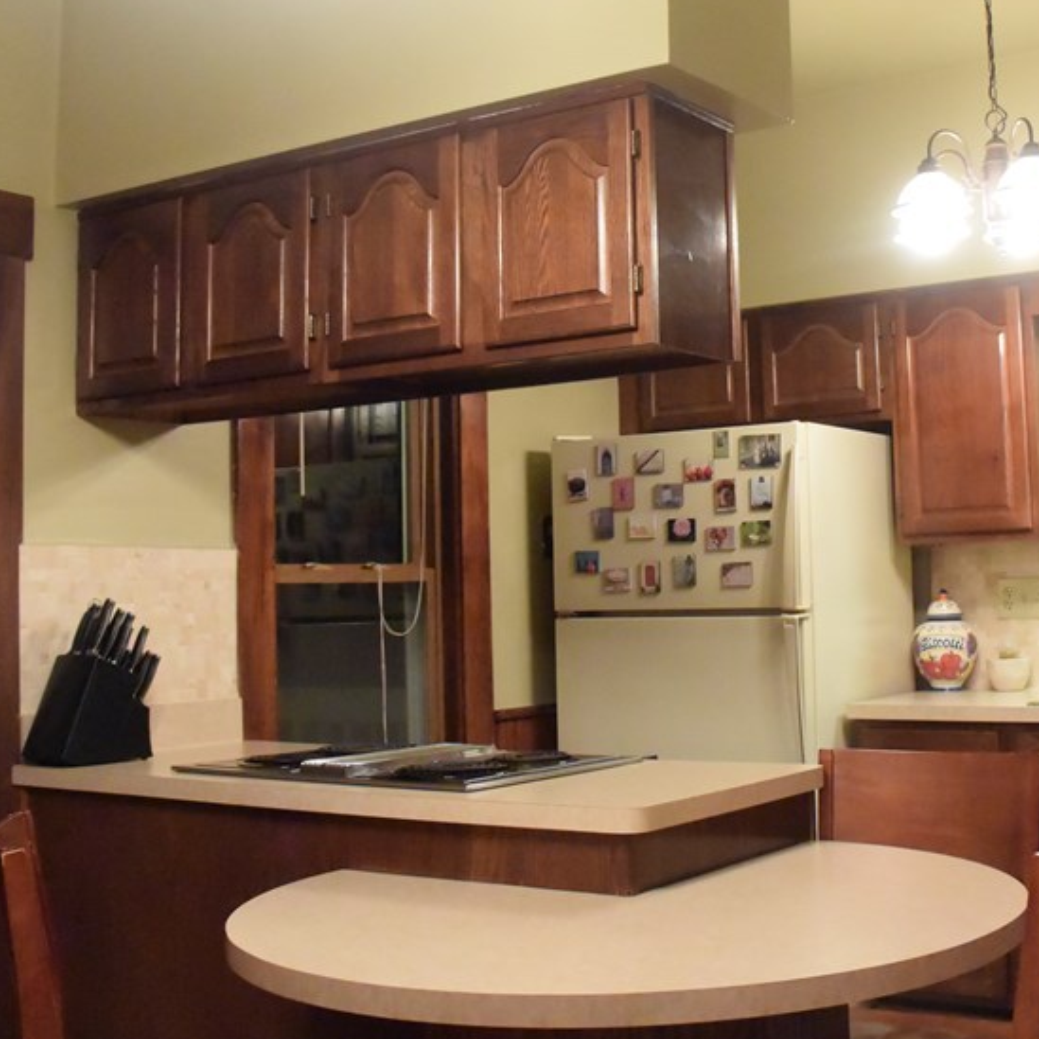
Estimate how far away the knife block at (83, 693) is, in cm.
340.7
